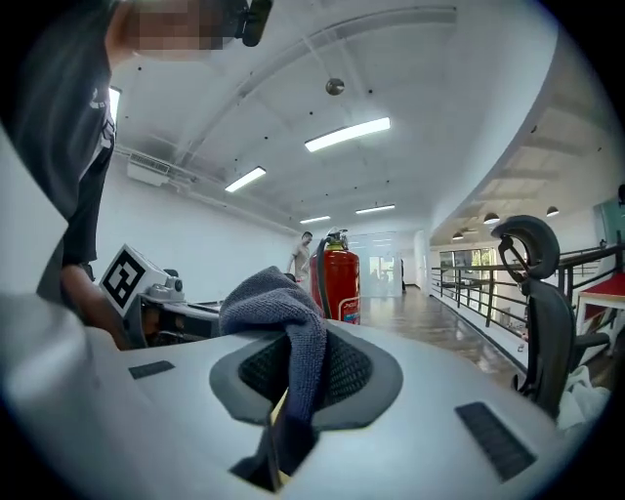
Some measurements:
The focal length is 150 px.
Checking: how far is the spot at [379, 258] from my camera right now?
Somewhere near 4.99 m.
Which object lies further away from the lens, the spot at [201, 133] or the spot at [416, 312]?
the spot at [416, 312]
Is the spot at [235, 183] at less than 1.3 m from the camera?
nope
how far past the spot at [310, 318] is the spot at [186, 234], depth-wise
I'd say 3.04 m.
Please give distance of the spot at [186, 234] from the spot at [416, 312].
roughly 5.89 m
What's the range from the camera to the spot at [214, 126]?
The camera is 1.88 m from the spot at [214, 126].
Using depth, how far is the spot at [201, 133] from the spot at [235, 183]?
Somewhere around 1.22 m.
